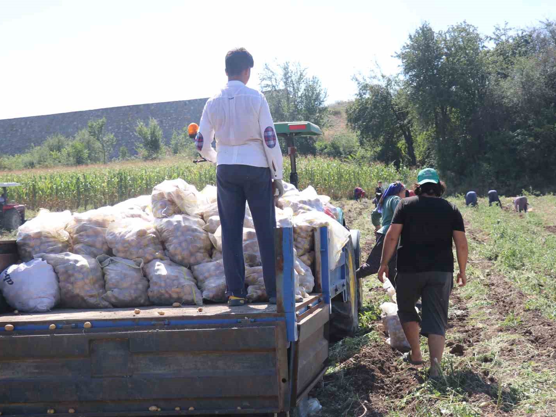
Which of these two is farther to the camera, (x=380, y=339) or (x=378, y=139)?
(x=378, y=139)

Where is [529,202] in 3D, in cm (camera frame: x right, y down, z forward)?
(1081, -28, 2382)

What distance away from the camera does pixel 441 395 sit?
4139 mm

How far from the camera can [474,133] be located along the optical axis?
1411 inches

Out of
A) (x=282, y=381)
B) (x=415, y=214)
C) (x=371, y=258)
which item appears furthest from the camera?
(x=371, y=258)

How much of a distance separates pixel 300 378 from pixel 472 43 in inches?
1490

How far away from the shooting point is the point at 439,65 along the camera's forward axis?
120 ft

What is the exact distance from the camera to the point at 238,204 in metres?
3.89

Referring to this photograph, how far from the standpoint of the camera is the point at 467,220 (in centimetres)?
1722

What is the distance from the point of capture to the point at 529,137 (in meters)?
32.7

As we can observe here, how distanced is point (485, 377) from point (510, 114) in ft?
110

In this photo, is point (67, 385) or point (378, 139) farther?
point (378, 139)

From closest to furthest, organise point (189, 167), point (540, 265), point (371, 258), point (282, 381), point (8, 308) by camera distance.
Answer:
point (282, 381)
point (8, 308)
point (371, 258)
point (540, 265)
point (189, 167)

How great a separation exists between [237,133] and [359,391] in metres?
2.26

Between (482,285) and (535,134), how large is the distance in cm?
2795

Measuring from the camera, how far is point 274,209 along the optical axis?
13.0 feet

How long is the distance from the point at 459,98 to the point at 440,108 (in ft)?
5.06

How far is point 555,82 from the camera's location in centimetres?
3312

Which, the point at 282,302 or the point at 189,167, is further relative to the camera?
the point at 189,167

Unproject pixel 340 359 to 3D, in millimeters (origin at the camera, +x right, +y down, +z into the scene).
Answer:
(577, 1403, 5132)

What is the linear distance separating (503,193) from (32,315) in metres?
32.3

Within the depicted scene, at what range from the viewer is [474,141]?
3586cm

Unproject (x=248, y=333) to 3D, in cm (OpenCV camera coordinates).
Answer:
(-16, 70, 308)
